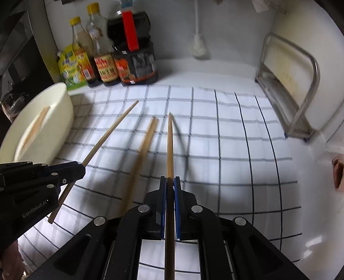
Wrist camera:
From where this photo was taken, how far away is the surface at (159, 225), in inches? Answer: About 2.5 inches.
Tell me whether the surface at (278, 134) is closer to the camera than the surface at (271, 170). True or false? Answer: False.
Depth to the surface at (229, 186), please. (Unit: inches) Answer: About 6.5 inches.
